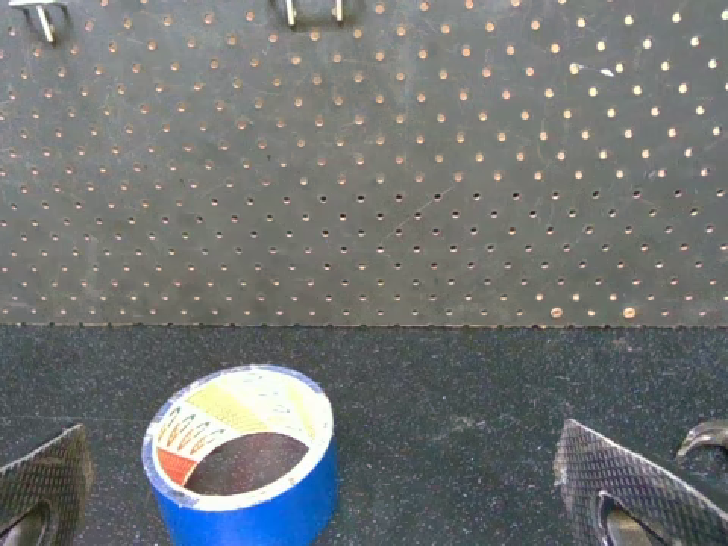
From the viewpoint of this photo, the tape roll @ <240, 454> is 28.3cm away.
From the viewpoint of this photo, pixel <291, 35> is 29.3cm away.
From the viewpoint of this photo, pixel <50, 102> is 31.3cm away.
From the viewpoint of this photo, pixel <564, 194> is 33.3cm away.
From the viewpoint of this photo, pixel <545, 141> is 31.7cm away.
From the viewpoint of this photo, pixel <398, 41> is 29.3cm away.
